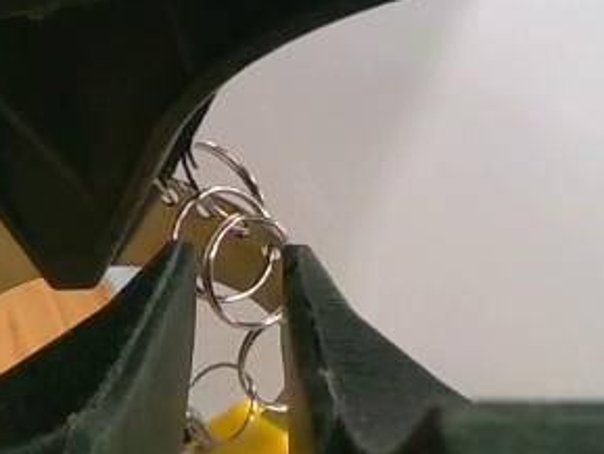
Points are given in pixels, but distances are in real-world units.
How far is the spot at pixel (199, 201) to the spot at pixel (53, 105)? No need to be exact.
4 centimetres
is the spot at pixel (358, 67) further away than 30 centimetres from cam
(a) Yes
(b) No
a
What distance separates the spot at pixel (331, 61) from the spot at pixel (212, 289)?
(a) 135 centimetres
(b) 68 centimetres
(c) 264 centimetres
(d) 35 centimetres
b
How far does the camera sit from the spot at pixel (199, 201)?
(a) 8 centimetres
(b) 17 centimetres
b
